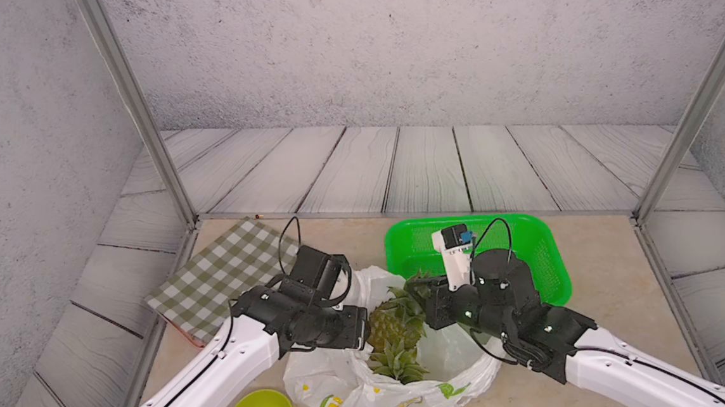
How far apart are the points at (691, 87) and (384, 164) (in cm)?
67.9
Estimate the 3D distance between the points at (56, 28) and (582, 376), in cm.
95.5
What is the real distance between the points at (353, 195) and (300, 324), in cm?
69.2
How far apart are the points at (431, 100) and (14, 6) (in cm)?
72.4
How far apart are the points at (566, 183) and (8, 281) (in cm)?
114.3
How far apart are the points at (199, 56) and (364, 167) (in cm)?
42.4
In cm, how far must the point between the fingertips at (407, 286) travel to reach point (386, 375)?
14.3
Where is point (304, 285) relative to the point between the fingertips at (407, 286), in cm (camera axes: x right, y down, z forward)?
-14.1, -1.3, -14.4
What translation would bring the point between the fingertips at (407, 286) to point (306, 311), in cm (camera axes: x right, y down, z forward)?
-13.2, 1.7, -17.6
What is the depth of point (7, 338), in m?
0.676
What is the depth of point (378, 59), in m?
0.966
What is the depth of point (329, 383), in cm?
82.7
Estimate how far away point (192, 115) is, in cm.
105.6
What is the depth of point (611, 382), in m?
0.519
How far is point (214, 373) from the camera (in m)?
0.490
